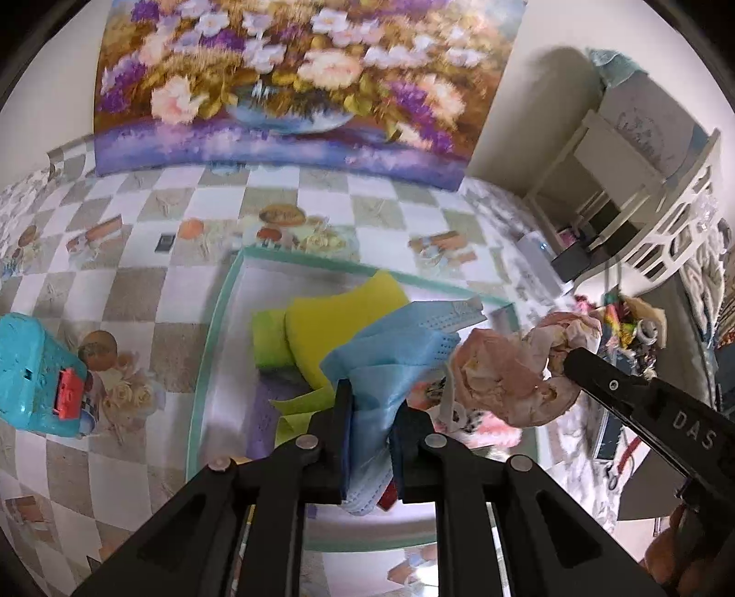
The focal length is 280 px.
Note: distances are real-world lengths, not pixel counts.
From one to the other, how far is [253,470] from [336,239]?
26.5 cm

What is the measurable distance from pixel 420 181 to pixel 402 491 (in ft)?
1.400

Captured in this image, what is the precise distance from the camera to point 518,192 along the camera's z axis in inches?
21.21

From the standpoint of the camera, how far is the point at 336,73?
257mm

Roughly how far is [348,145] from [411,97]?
0.115 metres

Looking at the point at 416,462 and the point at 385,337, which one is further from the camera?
the point at 385,337

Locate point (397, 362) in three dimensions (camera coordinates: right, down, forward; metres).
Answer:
(0.011, 0.016, 0.095)

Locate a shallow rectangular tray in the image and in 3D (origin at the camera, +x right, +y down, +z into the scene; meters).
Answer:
(215, 321), at (-0.115, 0.005, 0.194)

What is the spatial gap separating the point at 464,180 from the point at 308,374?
46.5cm

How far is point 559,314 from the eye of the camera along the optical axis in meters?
0.150

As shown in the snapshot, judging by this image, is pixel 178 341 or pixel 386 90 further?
pixel 386 90

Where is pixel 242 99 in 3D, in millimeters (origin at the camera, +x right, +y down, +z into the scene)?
(-157, -274, 253)

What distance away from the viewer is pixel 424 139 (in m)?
0.347

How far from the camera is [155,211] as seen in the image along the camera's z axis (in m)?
0.248

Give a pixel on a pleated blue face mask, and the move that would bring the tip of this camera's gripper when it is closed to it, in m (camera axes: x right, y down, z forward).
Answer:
(391,362), offset (0.009, -0.018, -0.034)

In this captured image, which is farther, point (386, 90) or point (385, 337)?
point (386, 90)

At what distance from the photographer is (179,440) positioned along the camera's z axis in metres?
0.167

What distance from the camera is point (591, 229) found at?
24.78 inches

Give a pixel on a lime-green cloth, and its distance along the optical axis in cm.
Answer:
[269,340], 20.0 cm

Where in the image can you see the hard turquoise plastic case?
[34, 372]

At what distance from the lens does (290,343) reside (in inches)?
7.10

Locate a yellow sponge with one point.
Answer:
[340, 312]
